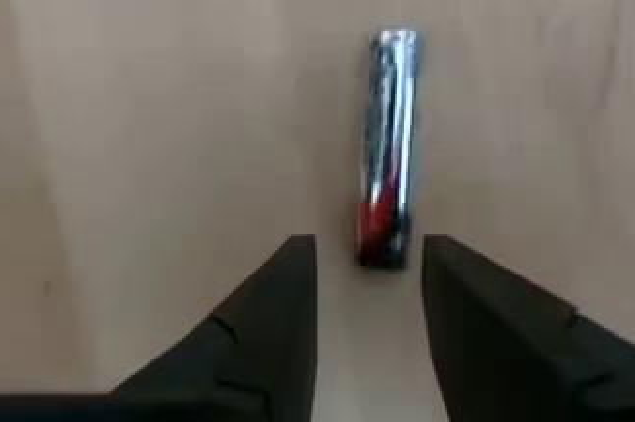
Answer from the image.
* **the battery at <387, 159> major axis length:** 4.2 cm
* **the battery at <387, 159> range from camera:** 11.3 cm
